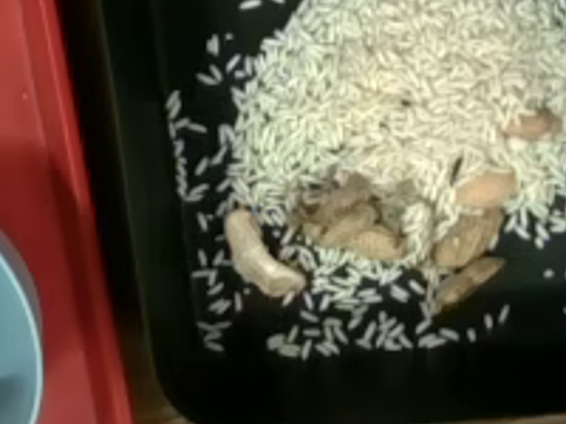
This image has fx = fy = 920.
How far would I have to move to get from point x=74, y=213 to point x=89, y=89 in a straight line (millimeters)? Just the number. 42
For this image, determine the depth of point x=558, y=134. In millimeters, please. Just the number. 298
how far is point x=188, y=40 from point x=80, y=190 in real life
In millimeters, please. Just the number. 59
